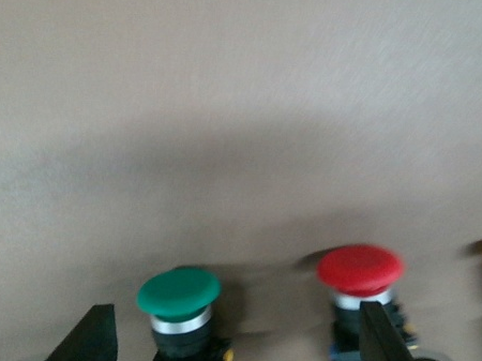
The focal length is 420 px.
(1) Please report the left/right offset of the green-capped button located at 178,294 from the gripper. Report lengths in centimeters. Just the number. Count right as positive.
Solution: -3
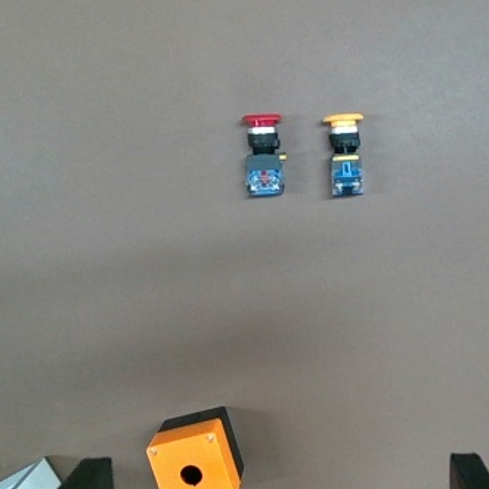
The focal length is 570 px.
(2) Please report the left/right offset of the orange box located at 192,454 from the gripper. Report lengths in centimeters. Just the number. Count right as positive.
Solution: -11
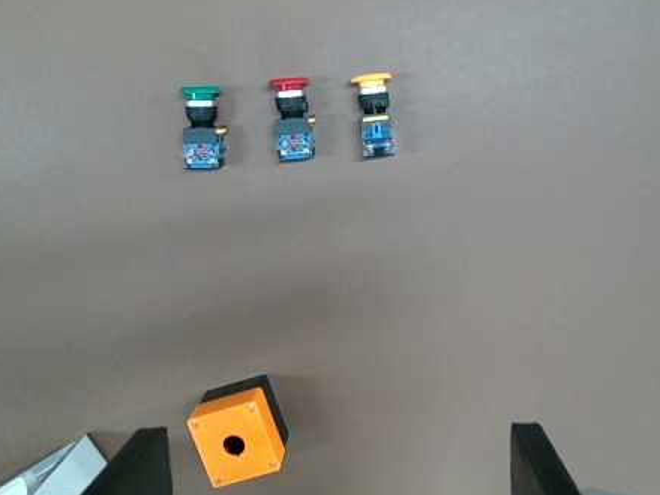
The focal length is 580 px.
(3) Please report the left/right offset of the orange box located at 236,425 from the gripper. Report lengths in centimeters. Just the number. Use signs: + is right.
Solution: -12
